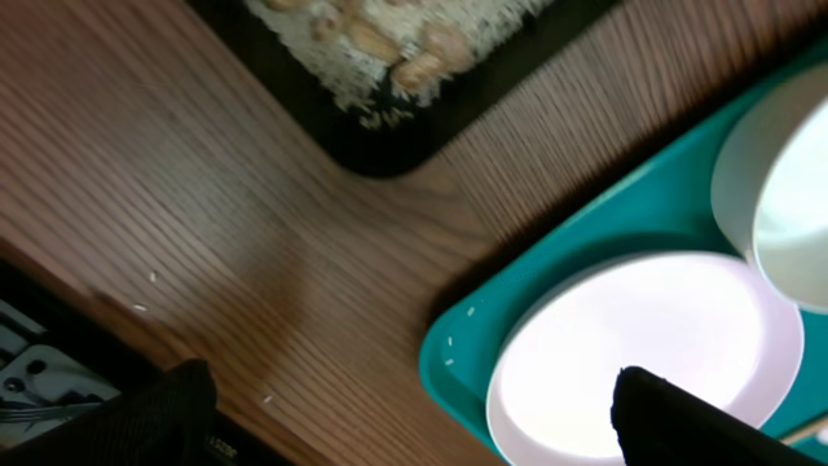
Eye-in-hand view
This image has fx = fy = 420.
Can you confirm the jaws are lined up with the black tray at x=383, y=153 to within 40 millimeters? Yes.
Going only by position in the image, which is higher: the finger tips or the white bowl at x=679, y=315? In the image, the white bowl at x=679, y=315 appears higher than the finger tips.
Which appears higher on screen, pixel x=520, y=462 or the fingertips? In the photo, the fingertips appear higher than pixel x=520, y=462.
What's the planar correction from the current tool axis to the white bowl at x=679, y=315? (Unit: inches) Go 6.3 inches to the right and 3.2 inches down.
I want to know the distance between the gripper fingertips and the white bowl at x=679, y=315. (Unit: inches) About 8.8 inches from the white bowl at x=679, y=315.
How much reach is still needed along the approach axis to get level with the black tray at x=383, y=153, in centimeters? About 11.9 centimeters along the axis.
